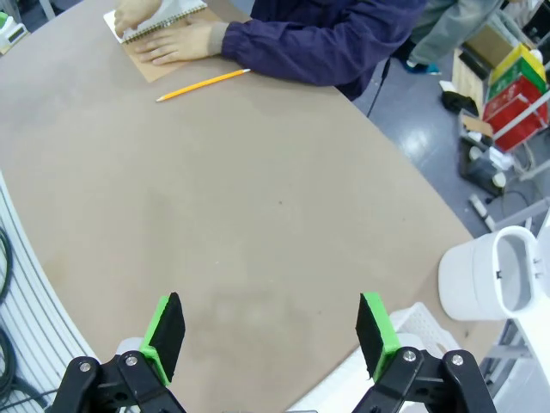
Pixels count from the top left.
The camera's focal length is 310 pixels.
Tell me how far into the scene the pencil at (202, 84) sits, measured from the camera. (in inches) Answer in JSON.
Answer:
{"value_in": 19.9}
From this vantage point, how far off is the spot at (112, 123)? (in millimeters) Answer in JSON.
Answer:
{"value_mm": 470}
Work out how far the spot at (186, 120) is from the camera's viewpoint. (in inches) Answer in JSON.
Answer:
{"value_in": 19.2}
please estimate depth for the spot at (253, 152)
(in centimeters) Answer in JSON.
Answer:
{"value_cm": 48.6}
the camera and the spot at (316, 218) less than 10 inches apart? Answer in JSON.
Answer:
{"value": false}
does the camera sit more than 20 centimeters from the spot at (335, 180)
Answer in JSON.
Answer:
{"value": true}
